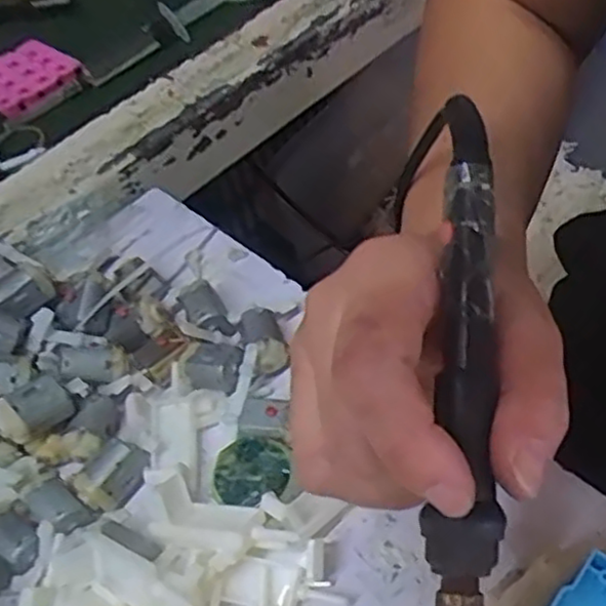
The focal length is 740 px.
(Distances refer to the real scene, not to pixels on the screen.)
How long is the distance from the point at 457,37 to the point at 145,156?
0.18 m

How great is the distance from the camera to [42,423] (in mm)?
309

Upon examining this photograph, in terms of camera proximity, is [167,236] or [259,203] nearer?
[167,236]

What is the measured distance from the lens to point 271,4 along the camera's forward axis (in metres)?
0.51

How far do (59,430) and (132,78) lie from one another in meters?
0.27

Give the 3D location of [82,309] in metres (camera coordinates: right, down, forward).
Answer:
(-0.095, 0.004, 0.339)

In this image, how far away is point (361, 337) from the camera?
185mm

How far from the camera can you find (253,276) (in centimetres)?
37.7

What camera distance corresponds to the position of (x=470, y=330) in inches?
7.96

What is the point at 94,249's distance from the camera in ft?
1.30

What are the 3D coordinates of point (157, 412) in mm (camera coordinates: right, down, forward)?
(-60, 47, 318)

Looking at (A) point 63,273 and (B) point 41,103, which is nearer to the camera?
(A) point 63,273

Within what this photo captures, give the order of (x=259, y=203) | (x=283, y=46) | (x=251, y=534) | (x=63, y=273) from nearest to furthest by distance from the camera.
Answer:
(x=251, y=534)
(x=63, y=273)
(x=283, y=46)
(x=259, y=203)

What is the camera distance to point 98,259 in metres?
0.39

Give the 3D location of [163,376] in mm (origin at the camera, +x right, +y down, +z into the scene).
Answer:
(-61, 34, 339)

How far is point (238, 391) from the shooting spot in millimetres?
319

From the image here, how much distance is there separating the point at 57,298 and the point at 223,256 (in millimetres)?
79

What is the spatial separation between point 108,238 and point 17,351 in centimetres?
9.0

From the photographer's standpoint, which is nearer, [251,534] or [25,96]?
[251,534]

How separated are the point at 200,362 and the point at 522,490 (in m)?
0.17

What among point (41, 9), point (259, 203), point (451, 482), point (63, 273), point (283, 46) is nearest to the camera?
point (451, 482)

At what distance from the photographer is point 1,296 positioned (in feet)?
1.12

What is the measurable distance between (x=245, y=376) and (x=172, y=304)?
6.6 centimetres
